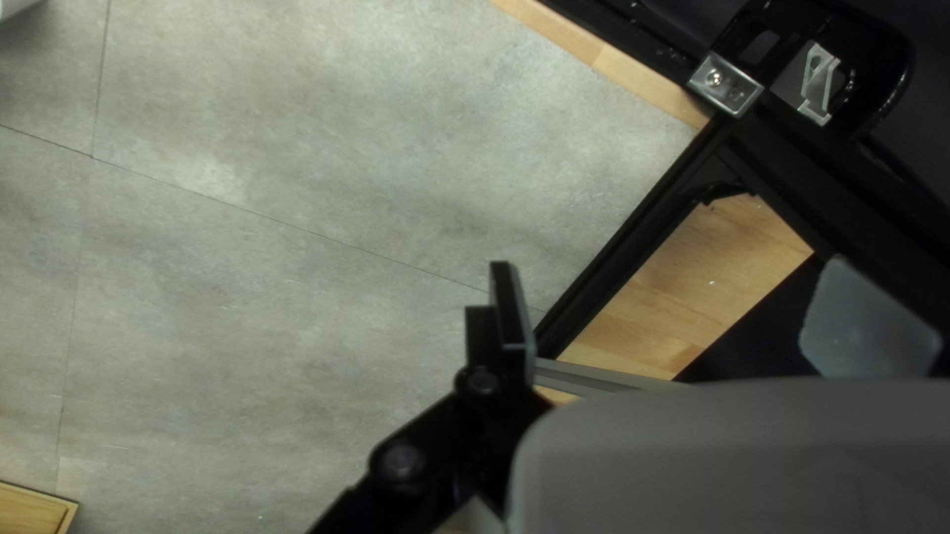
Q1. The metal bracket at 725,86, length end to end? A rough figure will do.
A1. About 4 centimeters.

